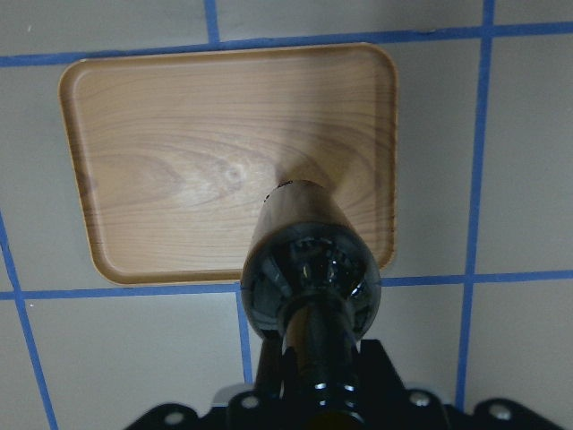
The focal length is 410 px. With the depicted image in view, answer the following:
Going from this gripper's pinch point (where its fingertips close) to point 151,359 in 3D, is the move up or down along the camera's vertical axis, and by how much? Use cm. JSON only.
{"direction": "down", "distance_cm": 10.8}

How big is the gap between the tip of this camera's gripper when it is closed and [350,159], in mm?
268

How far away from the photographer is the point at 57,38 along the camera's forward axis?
1.229 ft

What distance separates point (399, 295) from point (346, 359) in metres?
0.32

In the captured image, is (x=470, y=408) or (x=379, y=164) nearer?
(x=379, y=164)

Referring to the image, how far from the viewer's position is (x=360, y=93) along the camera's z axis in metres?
0.38

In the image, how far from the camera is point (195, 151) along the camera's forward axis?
40.1cm

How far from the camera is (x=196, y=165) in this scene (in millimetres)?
405

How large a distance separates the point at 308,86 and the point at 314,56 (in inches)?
1.03

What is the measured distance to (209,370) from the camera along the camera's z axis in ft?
1.56

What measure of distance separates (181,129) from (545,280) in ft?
1.33

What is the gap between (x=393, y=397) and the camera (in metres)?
0.12

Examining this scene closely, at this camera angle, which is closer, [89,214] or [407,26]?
[407,26]

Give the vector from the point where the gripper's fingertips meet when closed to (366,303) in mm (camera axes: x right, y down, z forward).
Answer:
(26, -15, 43)

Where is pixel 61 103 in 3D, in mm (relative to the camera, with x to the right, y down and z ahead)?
(-214, -104, 386)

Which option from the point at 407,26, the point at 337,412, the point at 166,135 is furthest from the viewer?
the point at 166,135

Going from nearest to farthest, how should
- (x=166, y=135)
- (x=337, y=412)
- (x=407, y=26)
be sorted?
(x=337, y=412), (x=407, y=26), (x=166, y=135)

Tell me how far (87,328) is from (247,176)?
254 mm

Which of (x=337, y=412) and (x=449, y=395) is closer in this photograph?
(x=337, y=412)

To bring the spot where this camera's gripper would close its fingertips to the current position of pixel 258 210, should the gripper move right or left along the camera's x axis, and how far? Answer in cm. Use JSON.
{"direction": "left", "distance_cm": 4.4}

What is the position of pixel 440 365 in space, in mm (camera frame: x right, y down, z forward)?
(170, 170, 468)

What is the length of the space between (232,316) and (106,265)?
0.14 meters

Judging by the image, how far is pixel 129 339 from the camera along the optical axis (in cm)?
46.6

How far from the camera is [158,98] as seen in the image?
387 millimetres

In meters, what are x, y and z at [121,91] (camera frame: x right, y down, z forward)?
(-0.158, -0.114, 0.386)

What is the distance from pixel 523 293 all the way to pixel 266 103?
1.093ft

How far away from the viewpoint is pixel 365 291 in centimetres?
20.3
